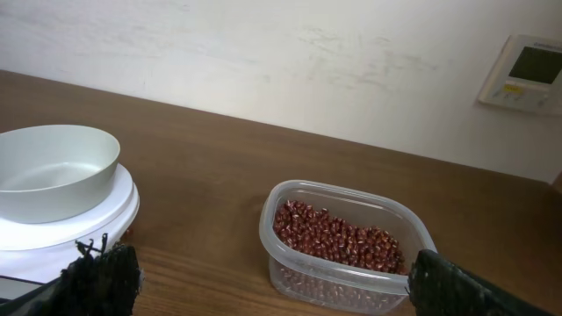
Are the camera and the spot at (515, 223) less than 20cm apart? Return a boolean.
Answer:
False
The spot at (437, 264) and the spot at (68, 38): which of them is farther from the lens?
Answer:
The spot at (68, 38).
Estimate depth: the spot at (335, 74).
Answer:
Approximately 56.7cm.
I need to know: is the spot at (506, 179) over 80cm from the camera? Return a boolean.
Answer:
False
